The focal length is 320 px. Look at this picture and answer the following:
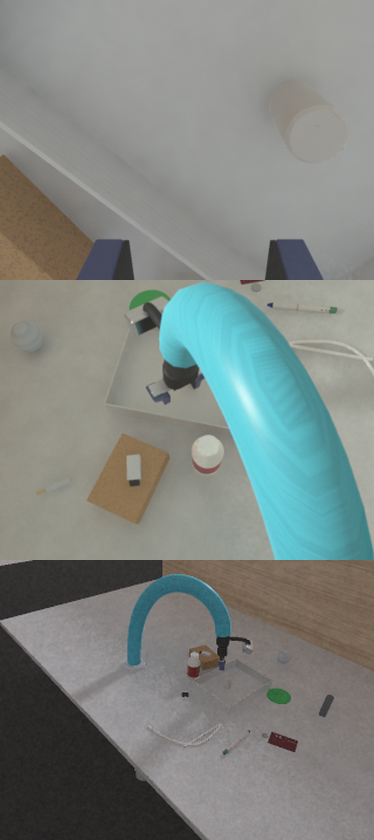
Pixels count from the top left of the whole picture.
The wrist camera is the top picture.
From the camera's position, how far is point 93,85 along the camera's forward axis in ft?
0.523

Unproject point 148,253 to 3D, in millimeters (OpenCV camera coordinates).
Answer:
(-24, 71, 201)

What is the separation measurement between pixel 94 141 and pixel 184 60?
6.2cm

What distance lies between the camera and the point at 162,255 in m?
0.201

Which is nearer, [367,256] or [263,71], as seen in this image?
[263,71]

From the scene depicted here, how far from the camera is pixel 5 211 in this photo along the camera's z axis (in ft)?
0.533

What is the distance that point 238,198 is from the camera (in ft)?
0.582

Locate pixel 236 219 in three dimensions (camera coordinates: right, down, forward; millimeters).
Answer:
(28, 45, 183)

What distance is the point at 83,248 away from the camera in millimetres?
191

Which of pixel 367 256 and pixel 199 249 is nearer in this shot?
pixel 199 249

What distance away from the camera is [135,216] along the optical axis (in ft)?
0.482

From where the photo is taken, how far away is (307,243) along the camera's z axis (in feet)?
0.608

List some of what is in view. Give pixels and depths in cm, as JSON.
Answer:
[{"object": "tray", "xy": [211, 131], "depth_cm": 16.3}, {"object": "box", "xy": [12, 228], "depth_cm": 16.1}]

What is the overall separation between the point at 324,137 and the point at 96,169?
10.0 cm

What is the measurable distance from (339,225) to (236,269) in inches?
2.46

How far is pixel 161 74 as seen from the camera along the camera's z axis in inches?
6.08

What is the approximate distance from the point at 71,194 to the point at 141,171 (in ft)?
0.152
